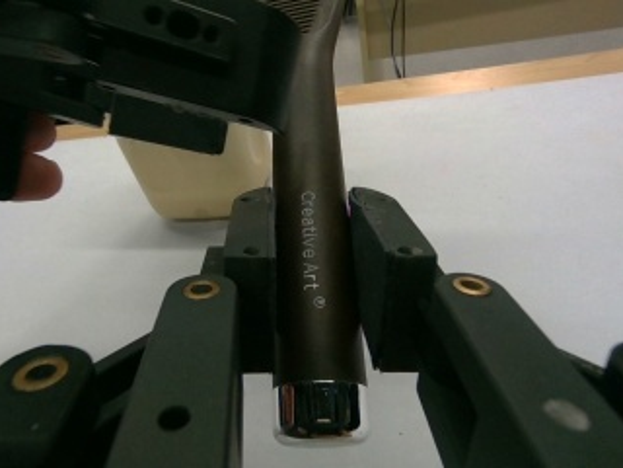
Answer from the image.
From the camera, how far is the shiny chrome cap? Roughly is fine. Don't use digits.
seventy-four millimetres

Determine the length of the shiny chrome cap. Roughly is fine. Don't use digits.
sixteen millimetres

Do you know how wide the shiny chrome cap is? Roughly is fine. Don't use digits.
ten millimetres

